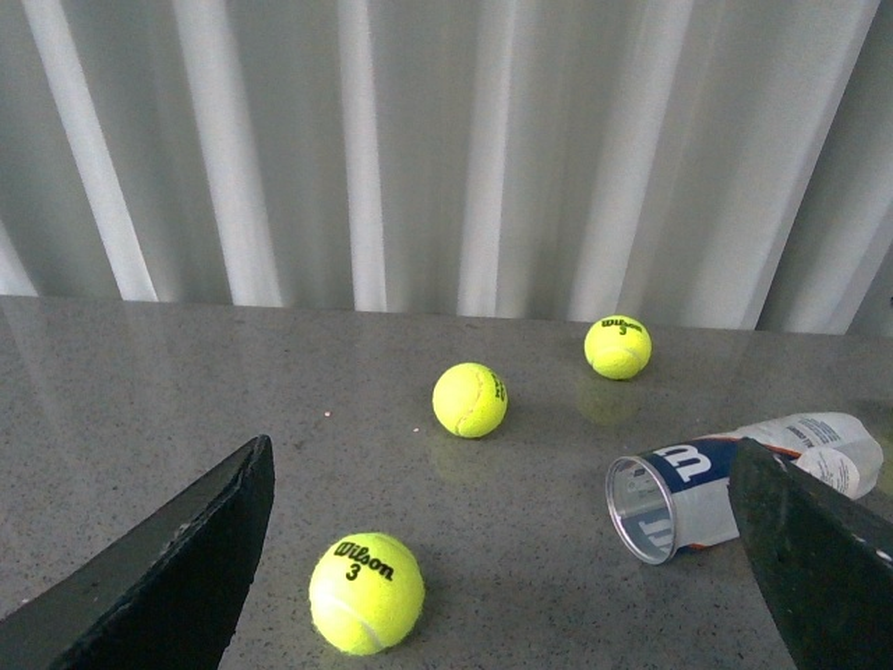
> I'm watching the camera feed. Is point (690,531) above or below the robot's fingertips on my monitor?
Point (690,531) appears below the robot's fingertips in the photo.
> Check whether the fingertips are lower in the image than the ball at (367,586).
No.
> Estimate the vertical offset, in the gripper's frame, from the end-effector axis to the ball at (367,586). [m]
Go 0.206 m down.
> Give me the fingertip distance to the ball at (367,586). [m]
0.247 m away.
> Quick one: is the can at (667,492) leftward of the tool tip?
no
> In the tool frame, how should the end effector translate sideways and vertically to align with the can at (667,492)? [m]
The gripper should go 0.130 m right and 0.185 m down.
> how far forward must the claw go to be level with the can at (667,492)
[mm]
About 177 mm.
